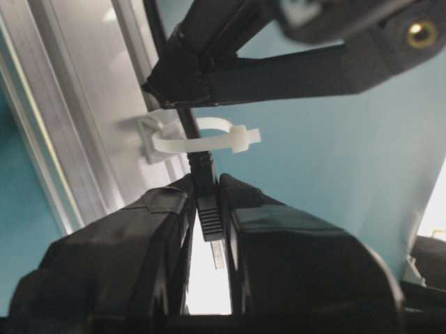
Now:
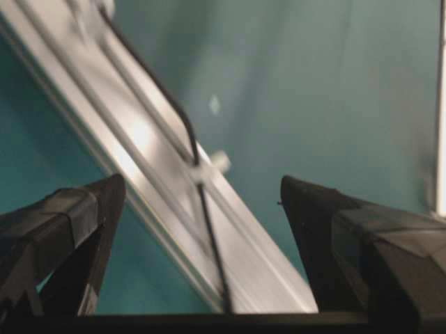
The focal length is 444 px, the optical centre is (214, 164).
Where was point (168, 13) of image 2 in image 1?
out of view
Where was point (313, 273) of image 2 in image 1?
on the gripper
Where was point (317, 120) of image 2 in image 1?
[338, 103]
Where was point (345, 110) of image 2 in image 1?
[372, 101]
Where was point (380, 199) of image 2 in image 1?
[367, 228]
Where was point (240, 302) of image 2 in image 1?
out of view
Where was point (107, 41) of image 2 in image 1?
out of view
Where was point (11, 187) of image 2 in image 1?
out of view
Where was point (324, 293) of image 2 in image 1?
on the gripper
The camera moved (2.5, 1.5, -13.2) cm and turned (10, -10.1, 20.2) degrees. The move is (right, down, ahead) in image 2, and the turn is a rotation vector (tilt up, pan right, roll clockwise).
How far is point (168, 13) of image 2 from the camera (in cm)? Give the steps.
In image 1: out of view, so can't triangulate
Depth by eye: about 36.9 cm
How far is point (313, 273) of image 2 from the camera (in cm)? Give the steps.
In image 1: it moves with the camera, so can't triangulate
Depth by eye: about 13.8 cm
